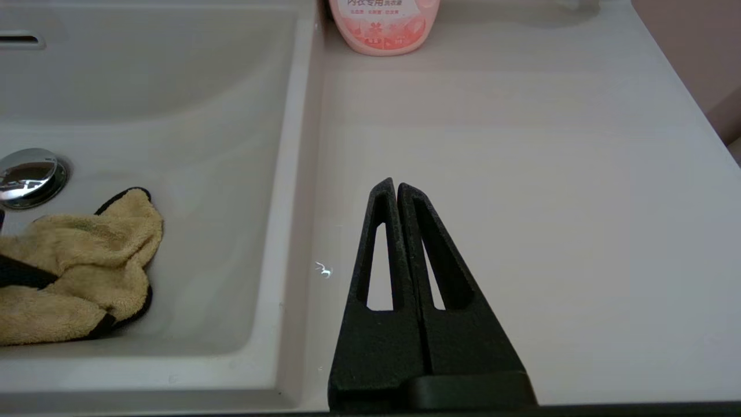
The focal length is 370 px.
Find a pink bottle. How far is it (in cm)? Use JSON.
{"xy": [385, 23], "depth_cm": 36.2}
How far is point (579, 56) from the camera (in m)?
0.396
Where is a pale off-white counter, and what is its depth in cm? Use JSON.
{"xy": [520, 174], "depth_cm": 32.0}
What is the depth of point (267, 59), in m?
0.371
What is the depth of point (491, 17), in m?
0.429
